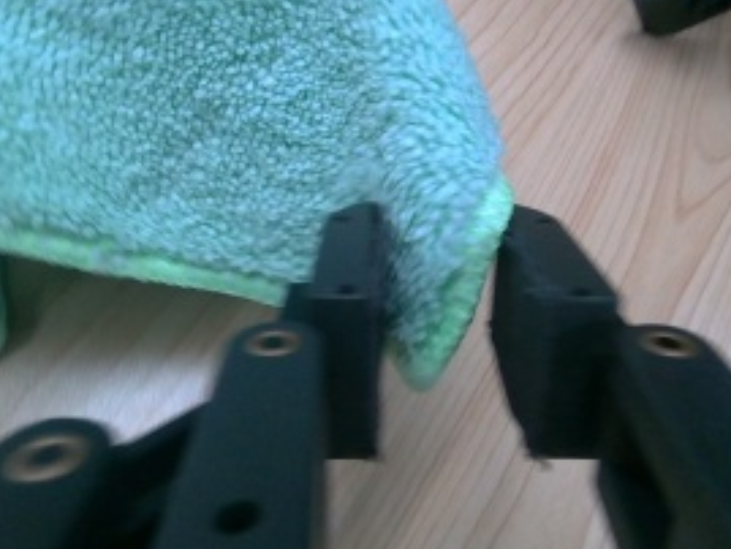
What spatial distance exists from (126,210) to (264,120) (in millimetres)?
32

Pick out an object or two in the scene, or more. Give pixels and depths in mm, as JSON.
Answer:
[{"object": "towel", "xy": [161, 101], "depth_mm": 119}]

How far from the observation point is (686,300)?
0.175 meters

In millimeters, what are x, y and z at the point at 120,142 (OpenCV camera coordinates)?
(-47, -26, 116)

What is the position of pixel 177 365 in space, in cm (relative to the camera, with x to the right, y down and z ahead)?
(-4.6, 2.2, 14.7)

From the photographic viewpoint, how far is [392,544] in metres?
0.137

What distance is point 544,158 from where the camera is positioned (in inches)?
7.46

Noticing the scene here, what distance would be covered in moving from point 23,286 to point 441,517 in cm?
11.7

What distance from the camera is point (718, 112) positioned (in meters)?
0.211

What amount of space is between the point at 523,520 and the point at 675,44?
190 millimetres

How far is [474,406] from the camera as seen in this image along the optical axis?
0.501 ft

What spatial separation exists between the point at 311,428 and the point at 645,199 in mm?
167

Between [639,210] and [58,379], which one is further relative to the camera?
[639,210]

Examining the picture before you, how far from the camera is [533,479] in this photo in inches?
5.80

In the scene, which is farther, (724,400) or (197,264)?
(197,264)

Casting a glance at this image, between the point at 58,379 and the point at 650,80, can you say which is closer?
the point at 58,379

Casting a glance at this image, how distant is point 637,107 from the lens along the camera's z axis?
0.676 feet

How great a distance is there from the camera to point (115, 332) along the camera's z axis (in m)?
0.148
